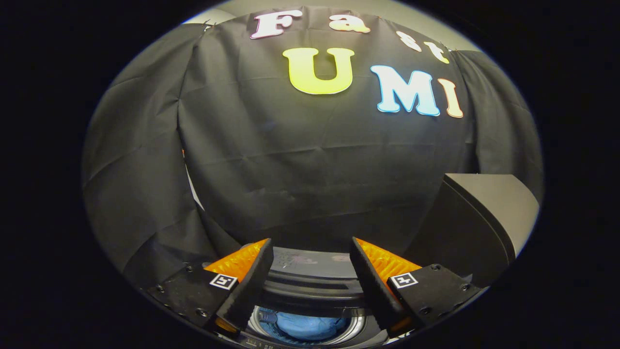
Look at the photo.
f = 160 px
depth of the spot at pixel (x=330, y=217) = 78.8 cm
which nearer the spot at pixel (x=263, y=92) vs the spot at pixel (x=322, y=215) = the spot at pixel (x=263, y=92)
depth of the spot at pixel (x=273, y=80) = 52.7 cm
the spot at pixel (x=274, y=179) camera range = 68.6 cm
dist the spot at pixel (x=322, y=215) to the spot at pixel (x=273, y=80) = 76.3 cm
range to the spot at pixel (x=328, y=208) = 76.9 cm
